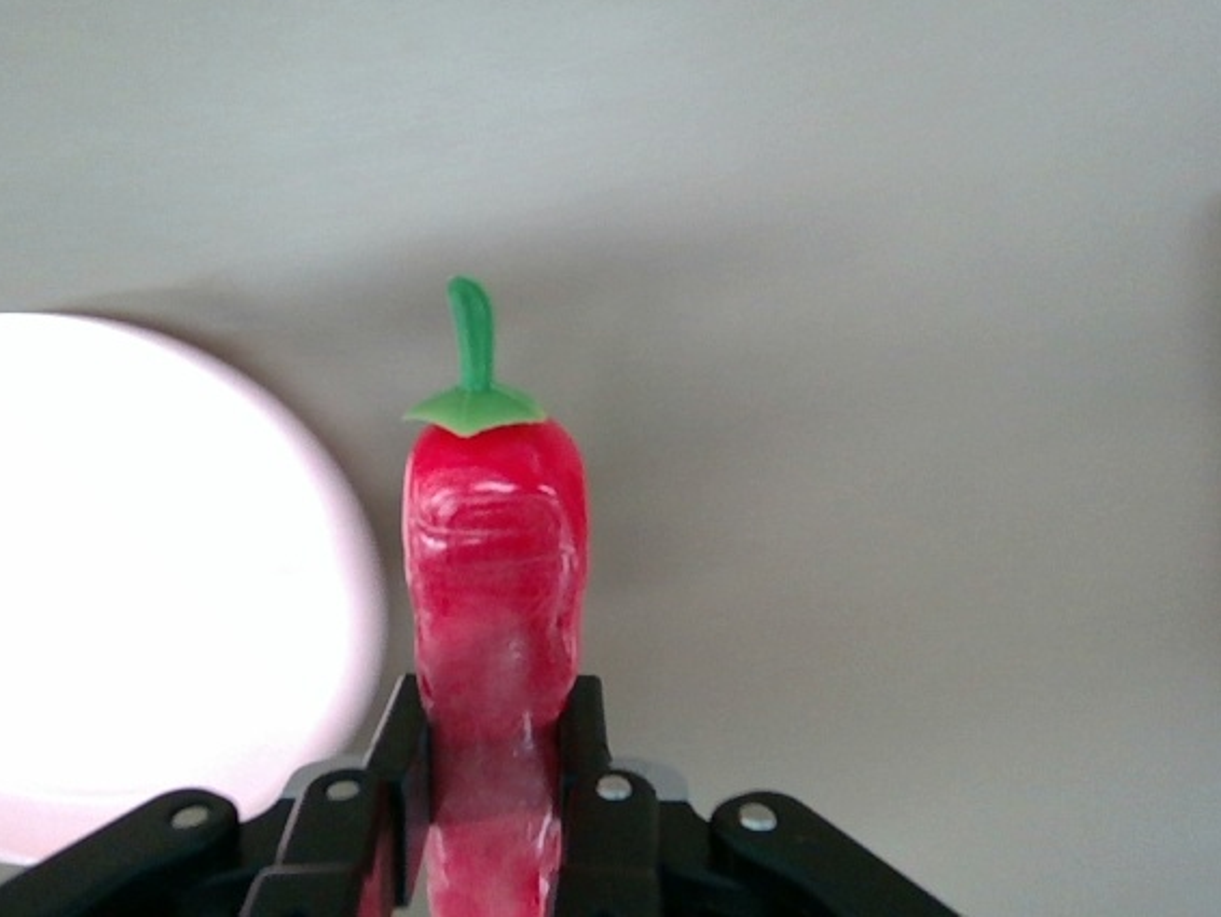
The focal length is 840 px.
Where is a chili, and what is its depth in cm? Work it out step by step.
Pixel: (495, 570)
Endpoints: (410, 597), (583, 597)
Apparent span = 583 - 410 = 173 px
True span ≈ 2.8 cm
Distance from the camera = focal length × true span / apparent span = 840 × 2.8 / 173 = 13.6 cm
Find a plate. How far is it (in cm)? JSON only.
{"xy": [70, 570], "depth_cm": 28.7}
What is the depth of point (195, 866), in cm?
10.4
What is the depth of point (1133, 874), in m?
0.367
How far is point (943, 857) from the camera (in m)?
0.356
